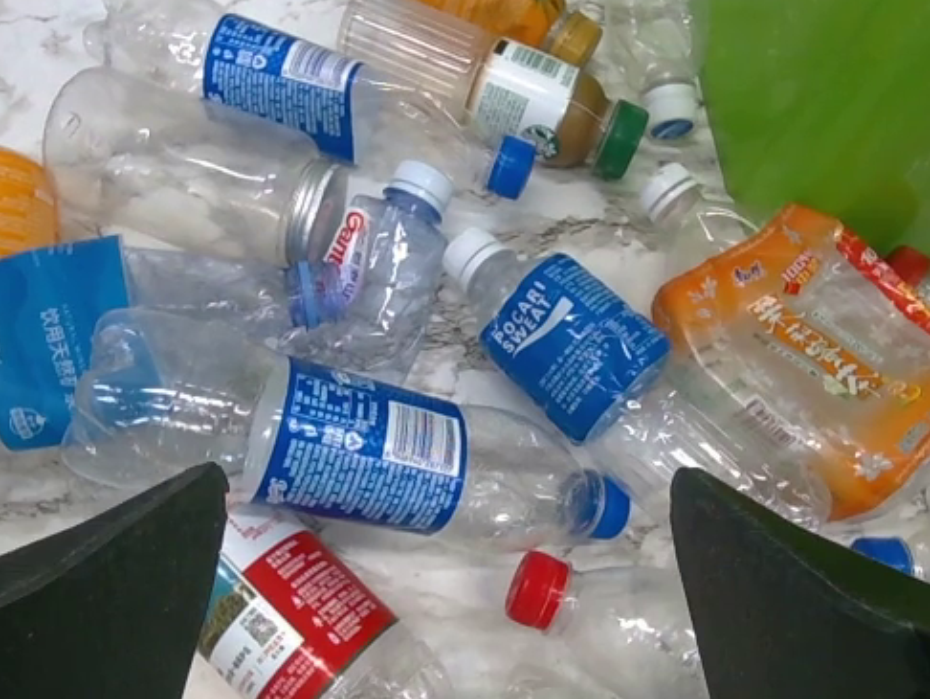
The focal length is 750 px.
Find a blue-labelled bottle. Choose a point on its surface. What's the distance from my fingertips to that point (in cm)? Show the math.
Where the fingertips would meet: at (446, 485), depth ≈ 14.9 cm
Blue-labelled bottle: at (370, 449), depth ≈ 28.0 cm
Ahead = object depth - fingertip depth = 28.0 - 14.9 = 13.1 cm
Right of the fingertips ≈ -3.4 cm
Down from the fingertips ≈ 0.3 cm
Total distance = sqrt(ahead^2 + right^2 + down^2) = sqrt(13.1^2 + (-3.4)^2 + 0.3^2) = 13.5 cm
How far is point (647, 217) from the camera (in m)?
0.432
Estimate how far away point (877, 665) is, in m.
0.073
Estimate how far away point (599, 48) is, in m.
0.455
